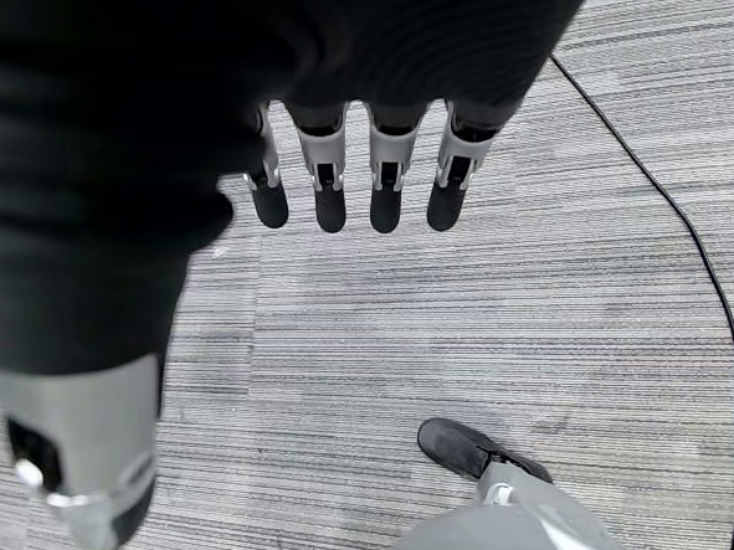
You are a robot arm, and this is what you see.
Measured from the camera, the closer of the spot at pixel column 511, row 26 and the spot at pixel column 532, row 118 is the spot at pixel column 511, row 26.
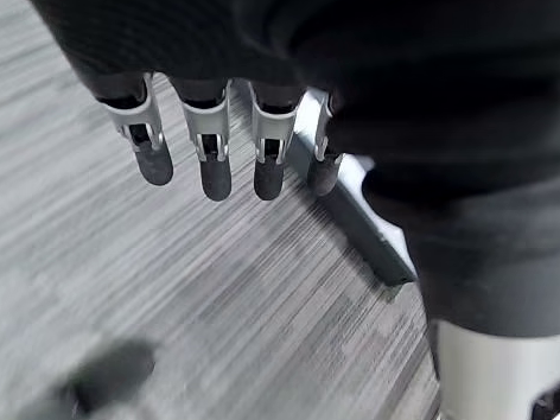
Measured from the camera, the closer of the spot at pixel column 437, row 287 and the spot at pixel column 229, row 400 is the spot at pixel column 437, row 287.
